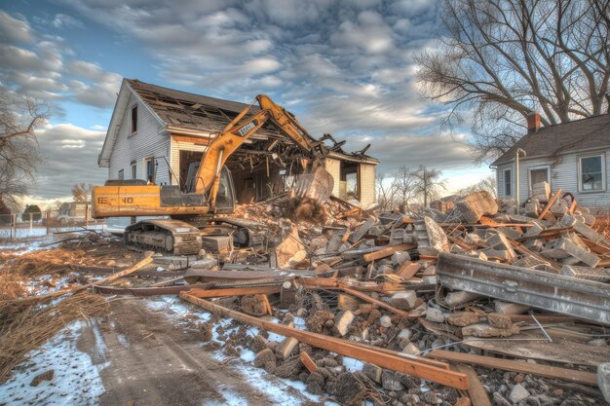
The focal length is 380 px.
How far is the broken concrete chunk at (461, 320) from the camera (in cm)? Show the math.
Edge pixels: (446, 319), (480, 319)
Physical size ≈ 32.3 cm
Size in pixels = 480 - 446 = 34 px
Distance from the camera = focal length · physical size / size in pixels = 380 · 32.3 / 34 = 361.0 cm
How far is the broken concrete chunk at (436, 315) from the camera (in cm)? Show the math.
Edge pixels: (425, 315), (444, 315)
Physical size ≈ 20.0 cm
Size in pixels = 444 - 425 = 19 px
Distance from the camera = focal length · physical size / size in pixels = 380 · 20.0 / 19 = 400.0 cm
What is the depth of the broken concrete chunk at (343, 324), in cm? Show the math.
Edge pixels: (350, 310), (338, 335)
Physical size ≈ 30.5 cm
Size in pixels = √((350 - 338)² + (335 - 310)²) = 28 px
Distance from the camera = focal length · physical size / size in pixels = 380 · 30.5 / 28 = 413.9 cm
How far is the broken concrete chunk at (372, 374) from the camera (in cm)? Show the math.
Edge pixels: (364, 364), (380, 384)
Physical size ≈ 21.2 cm
Size in pixels = √((380 - 364)² + (384 - 364)²) = 26 px
Distance from the camera = focal length · physical size / size in pixels = 380 · 21.2 / 26 = 309.8 cm
